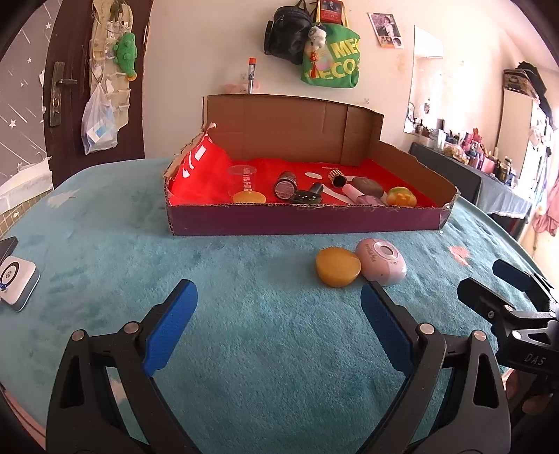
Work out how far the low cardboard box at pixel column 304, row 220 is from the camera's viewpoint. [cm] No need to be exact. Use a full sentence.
The range from the camera to the low cardboard box at pixel column 304, row 220 is 20 centimetres.

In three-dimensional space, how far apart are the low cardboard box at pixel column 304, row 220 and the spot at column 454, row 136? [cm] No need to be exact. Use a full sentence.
The real-world distance between the low cardboard box at pixel column 304, row 220 and the spot at column 454, row 136 is approximately 175 centimetres.

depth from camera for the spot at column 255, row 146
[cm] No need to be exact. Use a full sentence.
The spot at column 255, row 146 lies at roughly 41 centimetres from the camera.

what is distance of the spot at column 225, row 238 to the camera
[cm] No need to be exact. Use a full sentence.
The spot at column 225, row 238 is at a depth of 21 centimetres.

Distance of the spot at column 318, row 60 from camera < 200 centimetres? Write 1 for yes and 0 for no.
1

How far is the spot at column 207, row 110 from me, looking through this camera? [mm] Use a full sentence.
The spot at column 207, row 110 is at a depth of 350 millimetres.

